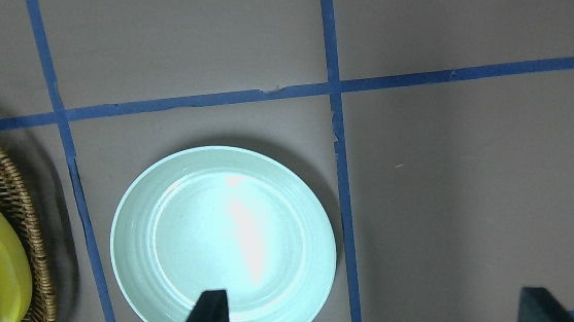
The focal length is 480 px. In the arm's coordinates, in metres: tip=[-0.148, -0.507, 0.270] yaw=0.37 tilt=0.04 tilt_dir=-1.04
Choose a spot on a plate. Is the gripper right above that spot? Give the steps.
Plate: at (216, 217)
Where the gripper would land: (356, 154)
Error right in the image ≈ -0.125 m
Error up in the image ≈ -0.054 m
Image right, in the arm's axes = (cos(yaw), sin(yaw)) = (cos(0.37), sin(0.37)) = (0.932, 0.362)
Image up, in the arm's axes = (-sin(yaw), cos(yaw)) = (-0.362, 0.932)
Move = error right × image right + error up × image up = -0.125 × (0.932, 0.362) + (-0.054) × (-0.362, 0.932) = (-0.097, -0.096) m
Target = tip + move = (-0.148, -0.507) + (-0.097, -0.096) = (-0.245, -0.603) m
Length of the move = √((-0.097)² + (-0.096)²) = 0.136 m
Lined up (within 0.02 m)? 0.136 ≥ 0.02, so no
